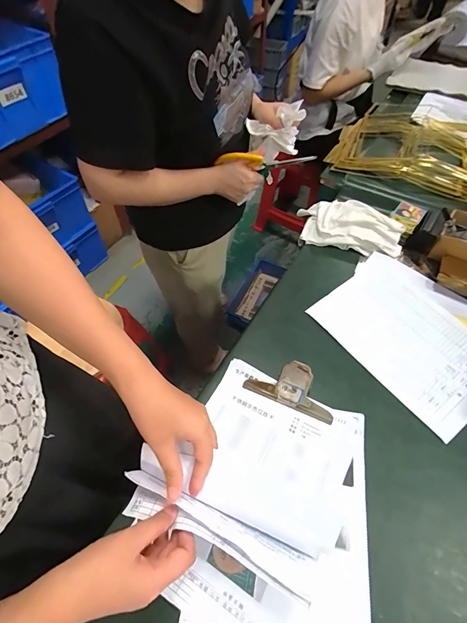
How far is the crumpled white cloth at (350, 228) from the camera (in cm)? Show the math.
Endpoints: (296, 215), (401, 235)
Physical size ≈ 22.9 cm
Size in the image = √((401 − 296)² + (235 − 215)²) = 107 px
Focal length ≈ 330 px
Depth = focal length × physical size ÷ size in the image = 330 × 22.9 ÷ 107 = 70.6 cm
